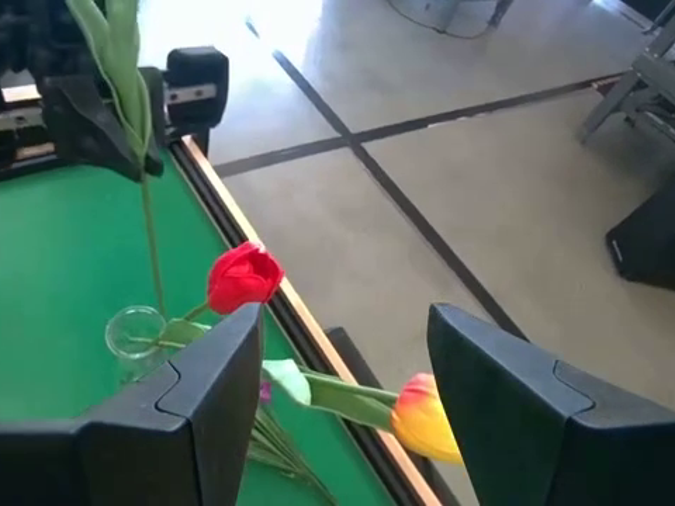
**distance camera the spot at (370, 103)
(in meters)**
2.340 meters

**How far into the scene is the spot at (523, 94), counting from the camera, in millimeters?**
2791 millimeters

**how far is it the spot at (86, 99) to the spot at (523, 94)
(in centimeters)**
295.8 centimeters

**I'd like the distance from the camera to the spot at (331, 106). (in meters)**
2.237 meters

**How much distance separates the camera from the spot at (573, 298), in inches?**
74.7 inches

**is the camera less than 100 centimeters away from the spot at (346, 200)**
no

